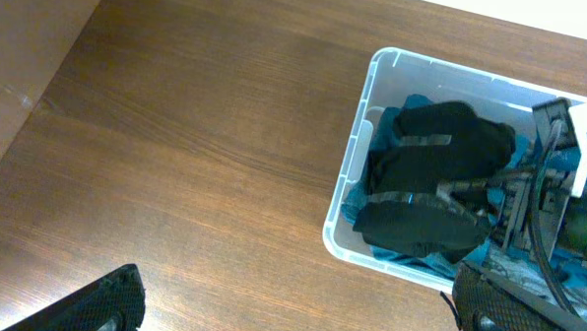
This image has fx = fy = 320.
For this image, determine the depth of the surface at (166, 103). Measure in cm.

55.3 cm, roughly.

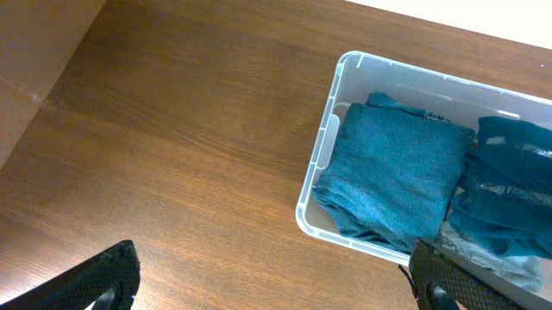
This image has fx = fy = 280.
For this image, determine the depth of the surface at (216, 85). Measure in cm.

55.5 cm, roughly.

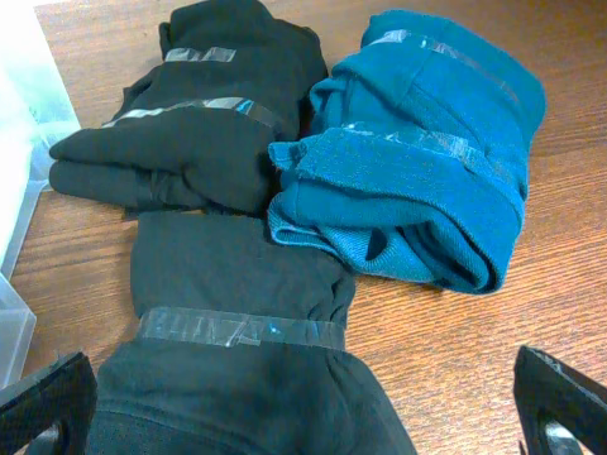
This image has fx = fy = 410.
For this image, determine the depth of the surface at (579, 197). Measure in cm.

28.2 cm, roughly.

